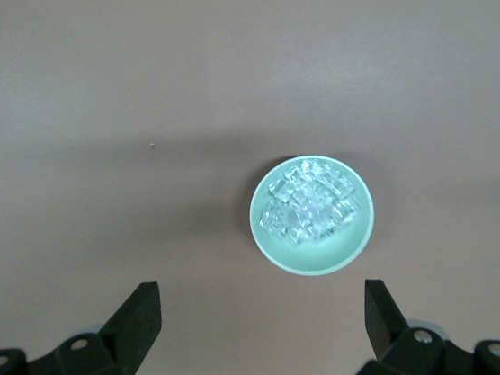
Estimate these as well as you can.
Prompt: Left or right: which direction should I push the bowl at [330, 258] to widen its gap from the photo's centre line?
Response: right

Prompt: Would a small leftward shift of the gripper, as seen by the wrist camera, take it away from or toward the ice?
Response: away from

